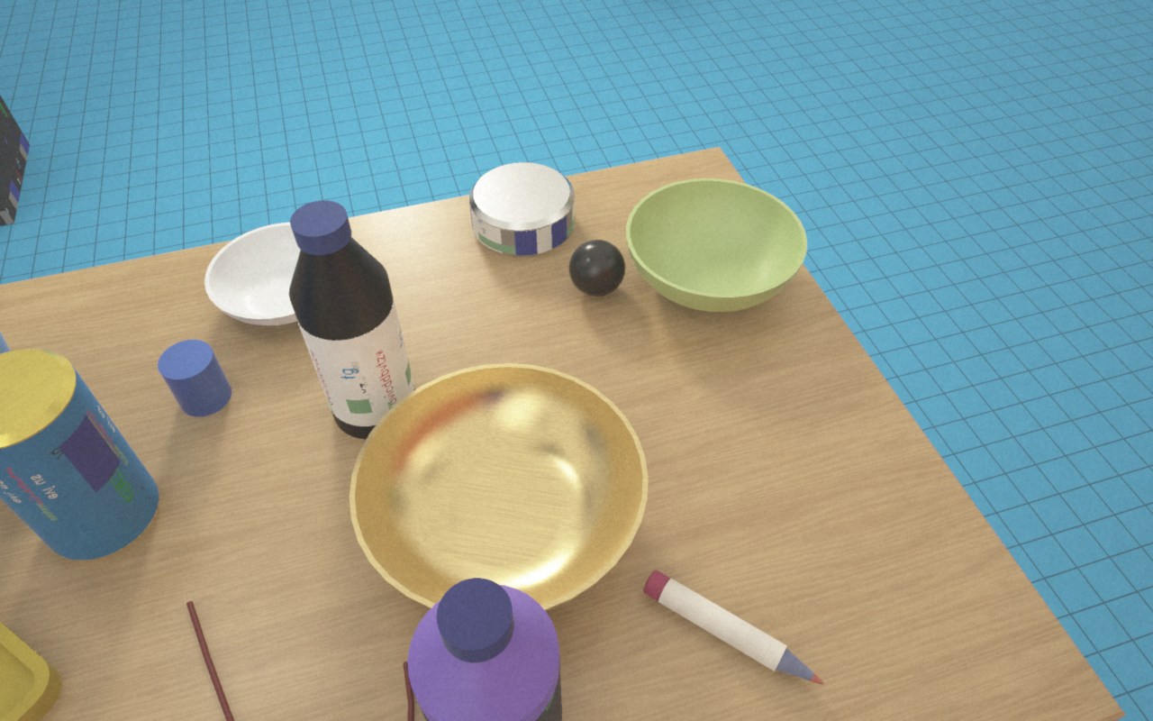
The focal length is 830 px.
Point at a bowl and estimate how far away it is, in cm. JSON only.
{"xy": [499, 485], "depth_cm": 52.4}
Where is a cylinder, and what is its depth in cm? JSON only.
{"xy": [195, 378], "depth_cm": 53.8}
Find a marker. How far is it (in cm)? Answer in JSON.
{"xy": [726, 626], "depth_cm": 45.3}
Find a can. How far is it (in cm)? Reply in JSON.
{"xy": [68, 460], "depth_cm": 43.4}
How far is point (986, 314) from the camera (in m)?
1.466
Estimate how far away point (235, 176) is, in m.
1.729
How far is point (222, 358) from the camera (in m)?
0.599
